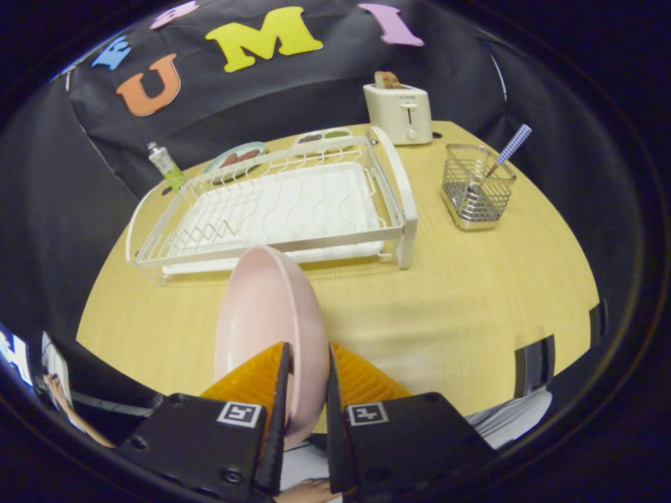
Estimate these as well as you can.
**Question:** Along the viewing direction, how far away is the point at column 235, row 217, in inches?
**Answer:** Approx. 14.8 inches.

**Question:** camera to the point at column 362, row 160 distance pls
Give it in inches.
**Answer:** Approx. 18.4 inches.

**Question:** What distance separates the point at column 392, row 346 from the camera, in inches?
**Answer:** Approx. 8.2 inches.

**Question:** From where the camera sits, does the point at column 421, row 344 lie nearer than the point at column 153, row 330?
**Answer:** Yep.

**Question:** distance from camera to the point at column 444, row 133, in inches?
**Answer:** Approx. 22.2 inches.

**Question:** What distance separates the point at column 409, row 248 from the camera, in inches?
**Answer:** Approx. 9.5 inches.

